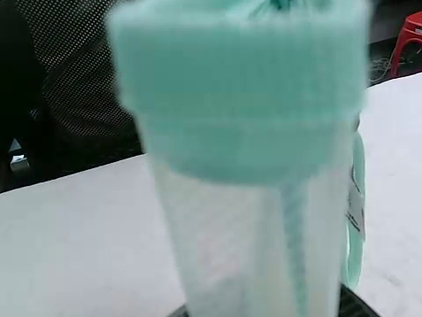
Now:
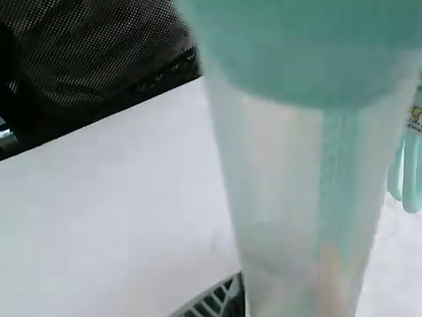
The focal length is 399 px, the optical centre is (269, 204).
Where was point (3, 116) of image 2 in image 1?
[19, 141]
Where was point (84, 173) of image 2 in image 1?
[94, 213]
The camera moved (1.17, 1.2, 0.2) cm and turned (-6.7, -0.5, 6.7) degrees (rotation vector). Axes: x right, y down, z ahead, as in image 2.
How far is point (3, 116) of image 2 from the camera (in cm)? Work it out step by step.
In image 1: (19, 141)
Lens distortion: small
With the camera's turn undone = (19, 141) rotated by (6.7, 0.5, -6.7) degrees = (10, 123)
Parallax in x = 10 - 3 = 7 px, too small to triangulate
Estimated depth: about 68.9 cm
